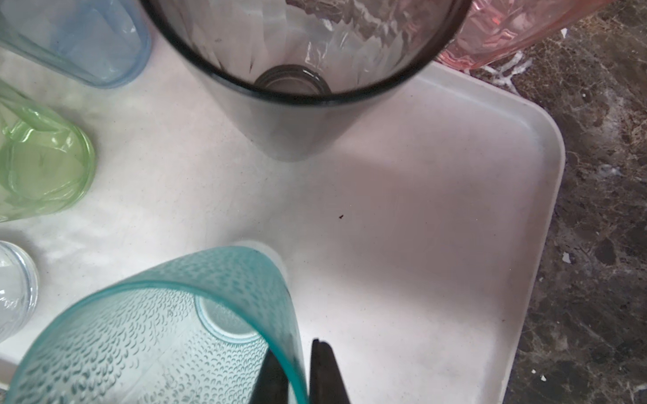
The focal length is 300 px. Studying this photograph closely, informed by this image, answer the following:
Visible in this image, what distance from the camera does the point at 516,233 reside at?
224 mm

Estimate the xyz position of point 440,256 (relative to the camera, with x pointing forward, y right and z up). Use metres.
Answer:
(0.215, 0.078, -0.034)

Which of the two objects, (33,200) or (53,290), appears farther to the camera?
(53,290)

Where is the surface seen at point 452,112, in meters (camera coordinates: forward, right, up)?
(0.219, 0.090, 0.060)

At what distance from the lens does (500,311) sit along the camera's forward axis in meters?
0.219

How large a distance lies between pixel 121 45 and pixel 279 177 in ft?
0.388

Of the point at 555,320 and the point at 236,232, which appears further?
the point at 555,320

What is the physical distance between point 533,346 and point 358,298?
128mm

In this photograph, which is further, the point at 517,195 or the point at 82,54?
the point at 517,195

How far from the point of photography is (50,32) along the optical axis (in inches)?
4.70

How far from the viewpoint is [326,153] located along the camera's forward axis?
0.674 feet

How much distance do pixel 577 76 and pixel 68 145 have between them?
0.350 meters

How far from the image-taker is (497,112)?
0.733 feet

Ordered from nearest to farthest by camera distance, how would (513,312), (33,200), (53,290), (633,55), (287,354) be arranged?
1. (287,354)
2. (33,200)
3. (53,290)
4. (513,312)
5. (633,55)

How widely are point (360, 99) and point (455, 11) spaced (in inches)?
1.18

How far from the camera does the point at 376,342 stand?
207mm

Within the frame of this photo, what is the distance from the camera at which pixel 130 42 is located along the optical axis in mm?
162

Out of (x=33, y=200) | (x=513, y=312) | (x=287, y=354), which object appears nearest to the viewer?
(x=287, y=354)

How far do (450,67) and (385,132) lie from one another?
0.219 feet

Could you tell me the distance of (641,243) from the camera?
0.241 metres

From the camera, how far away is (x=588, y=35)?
242mm

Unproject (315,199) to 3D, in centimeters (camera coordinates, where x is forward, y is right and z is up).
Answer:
(20.3, -0.6, 0.2)

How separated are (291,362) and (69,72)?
18.8 centimetres
